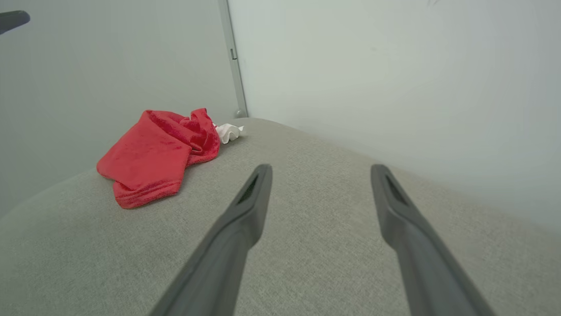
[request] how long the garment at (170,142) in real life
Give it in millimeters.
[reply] 191 mm
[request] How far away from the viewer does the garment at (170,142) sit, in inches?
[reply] 15.8 in
